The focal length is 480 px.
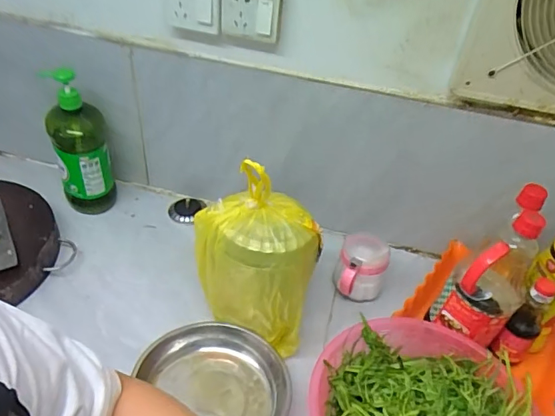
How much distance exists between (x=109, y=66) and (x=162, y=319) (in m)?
0.46

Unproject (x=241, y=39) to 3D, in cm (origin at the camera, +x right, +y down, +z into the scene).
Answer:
(-5.8, -26.7, 75.6)

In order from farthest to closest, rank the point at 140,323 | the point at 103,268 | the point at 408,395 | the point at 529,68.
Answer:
the point at 103,268 → the point at 140,323 → the point at 529,68 → the point at 408,395

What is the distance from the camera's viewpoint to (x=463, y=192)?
825 mm

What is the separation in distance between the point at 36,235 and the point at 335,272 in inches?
21.05

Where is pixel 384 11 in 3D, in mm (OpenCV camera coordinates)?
(162, -298, 724)

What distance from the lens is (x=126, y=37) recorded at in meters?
0.81

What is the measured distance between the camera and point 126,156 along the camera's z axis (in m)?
0.98

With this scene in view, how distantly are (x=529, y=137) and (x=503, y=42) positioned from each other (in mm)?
175

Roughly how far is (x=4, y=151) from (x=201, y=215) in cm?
66.0

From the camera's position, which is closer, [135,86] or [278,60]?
[278,60]

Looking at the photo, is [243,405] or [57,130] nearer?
[243,405]

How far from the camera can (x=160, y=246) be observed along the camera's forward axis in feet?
3.03

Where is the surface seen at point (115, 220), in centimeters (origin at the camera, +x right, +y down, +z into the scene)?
(-32.6, 2.5, 96.2)

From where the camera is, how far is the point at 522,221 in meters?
0.62

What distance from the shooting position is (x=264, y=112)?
2.706 feet

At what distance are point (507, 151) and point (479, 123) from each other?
69mm

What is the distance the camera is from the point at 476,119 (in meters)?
0.75

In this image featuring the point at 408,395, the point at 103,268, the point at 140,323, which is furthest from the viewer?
the point at 103,268

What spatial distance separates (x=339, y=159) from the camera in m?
0.85

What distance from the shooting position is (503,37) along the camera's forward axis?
2.101 feet

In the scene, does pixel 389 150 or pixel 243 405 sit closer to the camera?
pixel 243 405

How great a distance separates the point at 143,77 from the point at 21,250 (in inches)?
14.37
